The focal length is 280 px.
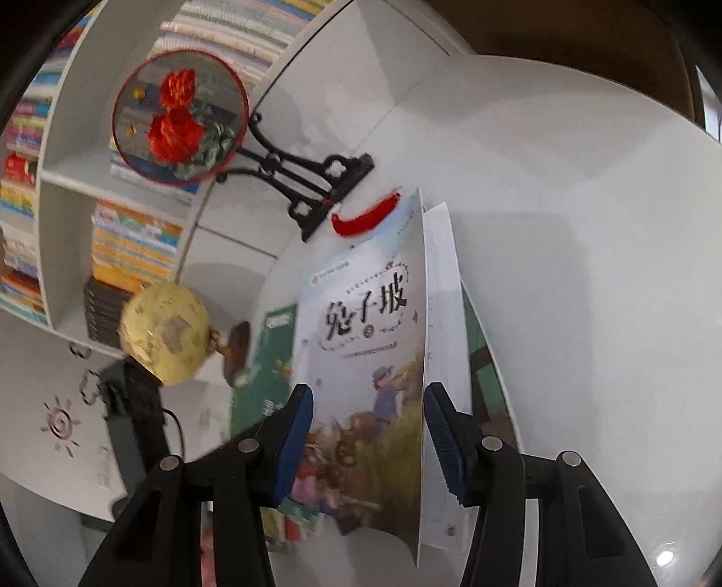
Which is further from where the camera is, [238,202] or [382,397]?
[238,202]

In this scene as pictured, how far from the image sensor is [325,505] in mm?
173

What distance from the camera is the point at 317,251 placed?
1.201 ft

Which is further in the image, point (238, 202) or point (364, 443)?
point (238, 202)

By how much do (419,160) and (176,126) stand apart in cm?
30.1

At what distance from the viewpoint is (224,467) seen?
64 mm

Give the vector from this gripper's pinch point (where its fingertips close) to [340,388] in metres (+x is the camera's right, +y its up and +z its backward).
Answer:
(-0.019, -0.014, -0.072)

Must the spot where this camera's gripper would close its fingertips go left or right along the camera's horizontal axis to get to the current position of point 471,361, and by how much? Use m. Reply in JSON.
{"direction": "right", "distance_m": 0.057}

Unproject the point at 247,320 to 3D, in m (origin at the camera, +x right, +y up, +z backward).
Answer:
(-0.243, -0.001, -0.546)

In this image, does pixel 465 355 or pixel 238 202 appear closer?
pixel 465 355

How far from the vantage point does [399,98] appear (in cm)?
32.6

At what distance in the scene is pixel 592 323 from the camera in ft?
0.34

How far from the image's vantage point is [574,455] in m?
0.06

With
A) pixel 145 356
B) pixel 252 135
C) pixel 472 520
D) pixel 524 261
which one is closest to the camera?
pixel 472 520

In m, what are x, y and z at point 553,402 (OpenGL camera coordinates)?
(0.094, -0.041, -0.111)

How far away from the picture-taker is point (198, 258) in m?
0.46

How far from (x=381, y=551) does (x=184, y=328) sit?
42.3cm

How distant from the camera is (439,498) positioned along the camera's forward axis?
12.8 cm

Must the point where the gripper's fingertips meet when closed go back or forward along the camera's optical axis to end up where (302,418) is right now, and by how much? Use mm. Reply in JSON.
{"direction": "back", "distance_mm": 30}

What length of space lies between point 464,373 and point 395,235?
128mm

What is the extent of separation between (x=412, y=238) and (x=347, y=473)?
0.18m

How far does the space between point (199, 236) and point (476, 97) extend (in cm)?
47.9

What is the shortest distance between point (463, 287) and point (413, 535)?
0.15 meters

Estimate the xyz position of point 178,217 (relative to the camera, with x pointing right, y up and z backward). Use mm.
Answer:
(-324, 179, -381)

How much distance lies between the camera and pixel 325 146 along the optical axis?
0.37m

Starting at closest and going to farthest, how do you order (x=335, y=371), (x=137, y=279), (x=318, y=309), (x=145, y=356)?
(x=335, y=371) → (x=318, y=309) → (x=145, y=356) → (x=137, y=279)

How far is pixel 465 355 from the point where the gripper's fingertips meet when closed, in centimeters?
6.0
